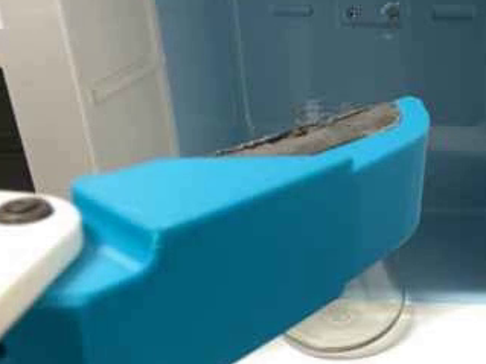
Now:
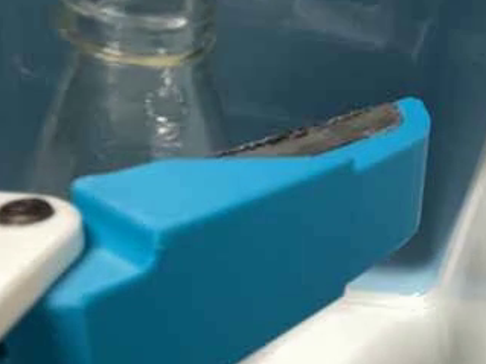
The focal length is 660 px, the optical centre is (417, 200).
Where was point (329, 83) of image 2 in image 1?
[438, 182]
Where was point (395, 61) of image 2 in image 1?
[479, 161]
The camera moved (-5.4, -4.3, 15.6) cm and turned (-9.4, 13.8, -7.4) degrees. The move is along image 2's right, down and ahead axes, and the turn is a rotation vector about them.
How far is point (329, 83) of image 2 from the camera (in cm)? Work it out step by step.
Match in image 1: (438, 182)
Lens distortion: small
With the camera's turn undone = (438, 182) rotated by (9.4, -13.8, 7.4) degrees = (285, 63)
Parallax in x = 285 − 329 = -44 px
Pixels from centre = 285 − 417 = -132 px
Depth = (focal length × move right − pixels from centre × move ahead) / parallax = (660 × (-5.4) − (-132) × 15.6) / (-44) = (-3564 − (-2059.2)) / (-44) = -1504.8 / (-44) = 34.2 cm
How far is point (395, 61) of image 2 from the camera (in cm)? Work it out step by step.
Match in image 1: (479, 161)
Lens distortion: small
With the camera's turn undone = (479, 161) rotated by (9.4, -13.8, 7.4) degrees = (331, 48)
Parallax in x = 331 − 395 = -64 px
Pixels from centre = 331 − 417 = -86 px
Depth = (focal length × move right − pixels from centre × move ahead) / parallax = (660 × (-5.4) − (-86) × 15.6) / (-64) = (-3564 − (-1341.6)) / (-64) = -2222.4 / (-64) = 34.7 cm
